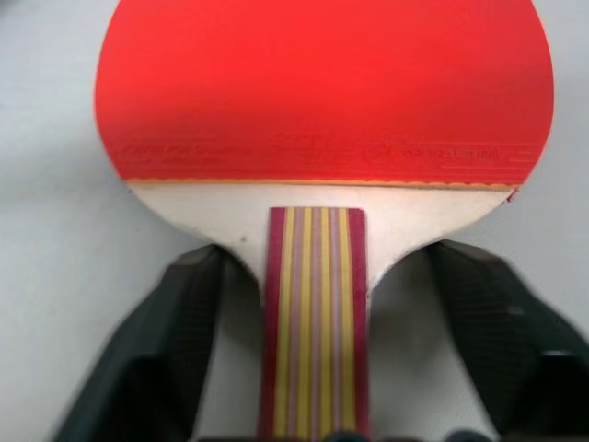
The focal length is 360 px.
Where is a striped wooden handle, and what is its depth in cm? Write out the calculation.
Pixel: (313, 305)
Endpoints: (264, 324), (367, 324)
Span in the image = 367 - 264 = 103 px
Physical span ≈ 2.2 cm
Depth = focal length * physical span / span in the image = 360 * 2.2 / 103 = 7.7 cm
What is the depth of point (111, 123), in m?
0.101
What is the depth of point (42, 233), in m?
0.113
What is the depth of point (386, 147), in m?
0.097
